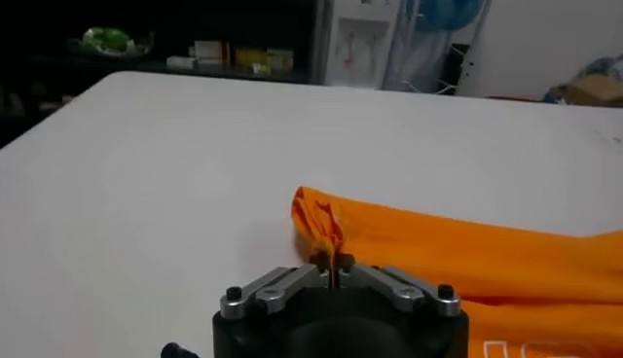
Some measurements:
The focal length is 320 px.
### Report the depth value at point column 219, row 155. Use millimeters. No need to be exact. Tell me briefly.
Close to 373 mm.

### Is the T-shirt near column 326, row 233 further back in the scene than point column 470, row 77?
Nope.

### Between the T-shirt near column 326, row 233 and point column 282, row 62, how far is it? Use millimeters. No need to be exact. Tell me briefly.
Estimated: 1628 mm.

### How far does point column 383, row 193 lie from the point of view of this shot? Use millimeters. No need to be exact. Tell me briefly.
I'd estimate 343 mm.

### Say the depth of point column 66, row 175. Use millimeters. No need to be exact. Tell me briefly.
Its depth is about 316 mm.

### distance camera point column 282, row 62
Use millimeters. No need to be exact. Tell me briefly.
The camera is 1723 mm from point column 282, row 62.

### Along the viewing direction, how far away is point column 361, row 219? Use millimeters. No need to be exact. Tell me briefly.
Roughly 281 mm from the viewpoint.

